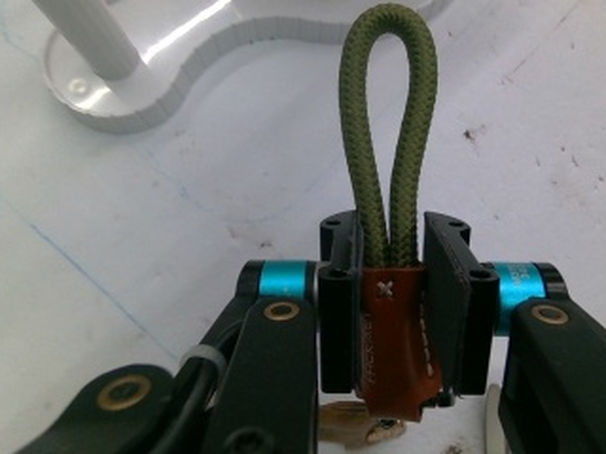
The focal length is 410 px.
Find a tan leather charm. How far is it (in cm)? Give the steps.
Pixel: (400, 373)
Edge pixels: (399, 269), (399, 419)
Size in pixels = 419 - 269 = 150 px
Physical size ≈ 3.1 cm
Distance = focal length * physical size / size in pixels = 410 * 3.1 / 150 = 8.5 cm
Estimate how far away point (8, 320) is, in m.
0.167
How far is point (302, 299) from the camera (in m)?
0.075
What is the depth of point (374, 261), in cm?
9.2
